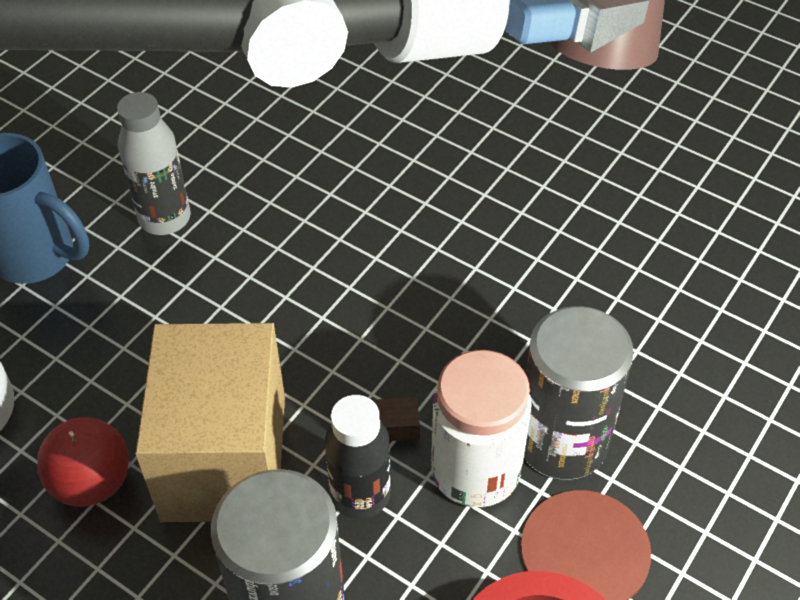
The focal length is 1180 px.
From the lens, the point at [408, 193] is about 100 cm away.
The range from the camera to the box @ [208, 414] is 75 cm.
From the viewpoint of this photo, the bottle @ [358, 458] is 75 cm away.
